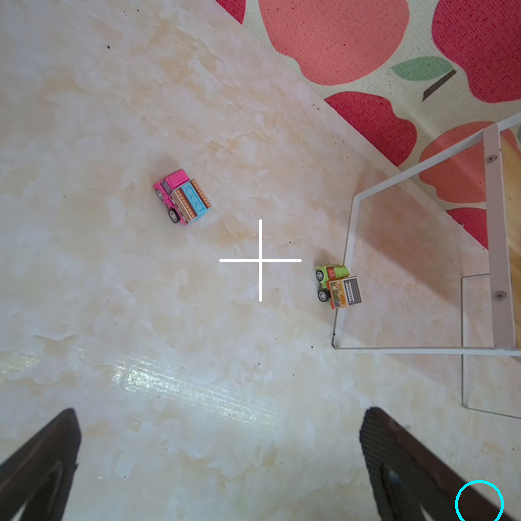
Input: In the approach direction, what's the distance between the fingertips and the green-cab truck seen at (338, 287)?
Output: 21.2 cm.
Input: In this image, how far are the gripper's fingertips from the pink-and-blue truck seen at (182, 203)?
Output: 18.4 cm.
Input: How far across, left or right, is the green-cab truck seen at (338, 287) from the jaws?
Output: Right by 13.3 cm.
